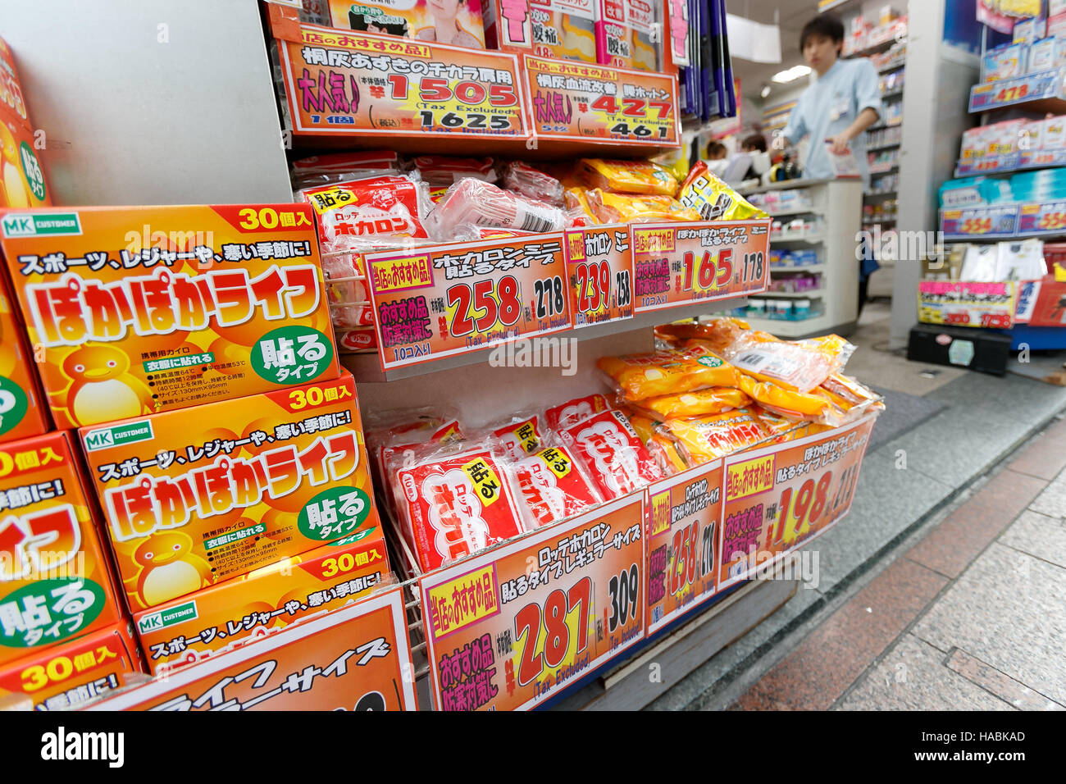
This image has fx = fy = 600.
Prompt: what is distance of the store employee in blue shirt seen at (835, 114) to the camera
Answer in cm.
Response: 305.1 cm.

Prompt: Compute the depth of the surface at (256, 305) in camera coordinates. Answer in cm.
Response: 64.0 cm.

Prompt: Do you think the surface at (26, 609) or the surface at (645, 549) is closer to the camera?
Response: The surface at (26, 609).

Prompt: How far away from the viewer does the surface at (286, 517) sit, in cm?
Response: 67.3 cm.

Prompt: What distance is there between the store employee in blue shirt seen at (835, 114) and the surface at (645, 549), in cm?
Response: 303.4 cm.

